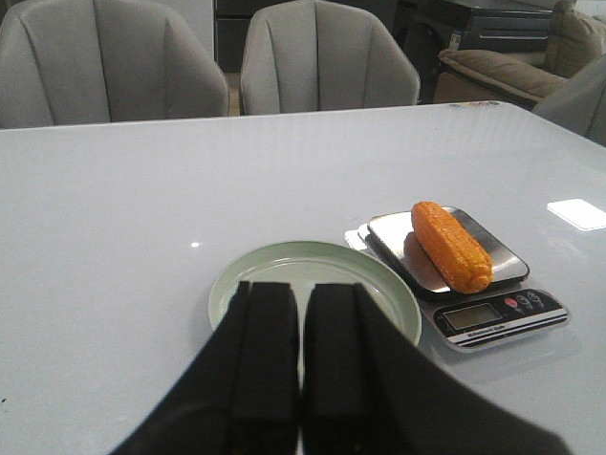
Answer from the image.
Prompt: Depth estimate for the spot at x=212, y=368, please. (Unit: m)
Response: Roughly 0.081 m

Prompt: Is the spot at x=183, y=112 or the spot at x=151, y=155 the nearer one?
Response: The spot at x=151, y=155

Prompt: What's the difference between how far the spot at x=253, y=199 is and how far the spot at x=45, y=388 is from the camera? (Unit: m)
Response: Roughly 0.266 m

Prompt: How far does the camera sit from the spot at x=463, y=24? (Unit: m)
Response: Roughly 1.899 m

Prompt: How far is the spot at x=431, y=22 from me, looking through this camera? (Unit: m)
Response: Roughly 2.068 m

